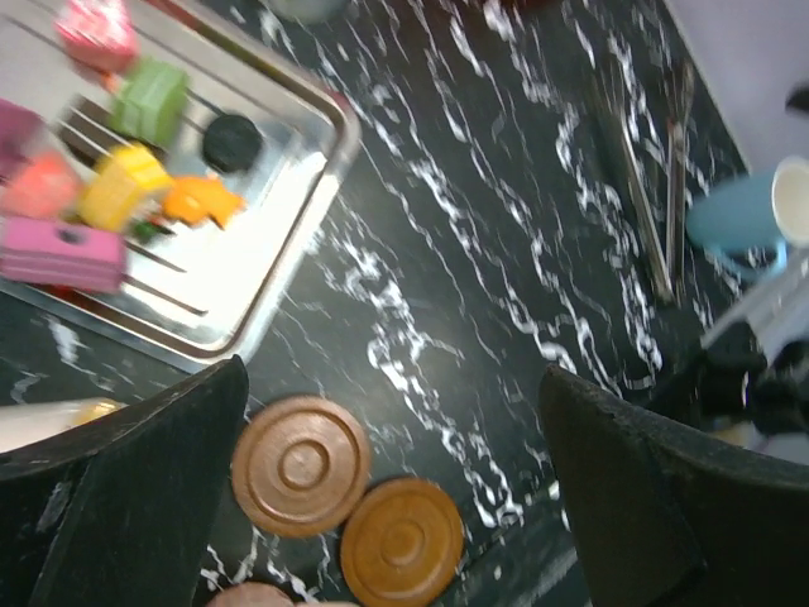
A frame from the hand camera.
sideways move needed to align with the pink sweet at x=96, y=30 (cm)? It comes to 20.4 centimeters to the left.
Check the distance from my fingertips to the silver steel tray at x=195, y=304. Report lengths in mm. Distance is 274 millimeters.
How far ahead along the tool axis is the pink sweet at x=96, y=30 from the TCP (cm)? Roughly 27.5 centimeters.
